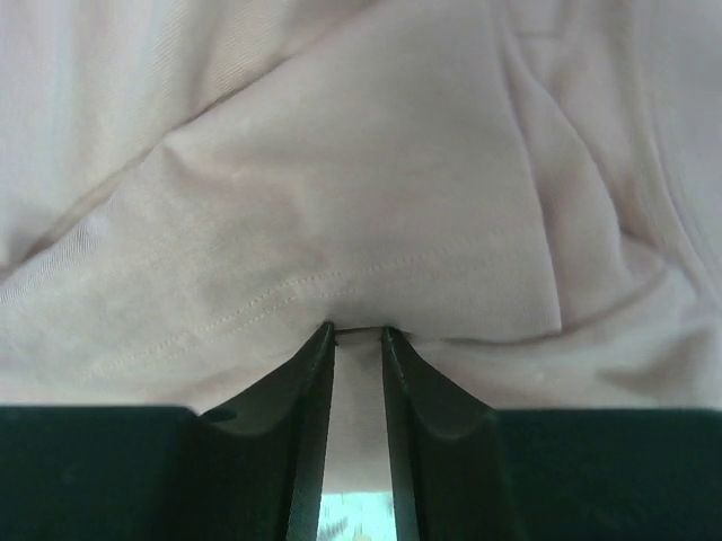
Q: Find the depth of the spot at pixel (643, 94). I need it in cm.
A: ~11.7 centimeters
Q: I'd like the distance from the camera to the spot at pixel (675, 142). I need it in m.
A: ~0.120 meters
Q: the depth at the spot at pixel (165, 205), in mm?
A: ~138 millimeters
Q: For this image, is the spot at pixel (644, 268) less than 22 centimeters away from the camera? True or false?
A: true
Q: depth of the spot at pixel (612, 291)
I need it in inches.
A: ~5.4 inches
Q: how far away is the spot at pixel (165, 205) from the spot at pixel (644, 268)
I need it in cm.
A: ~15.0 centimeters
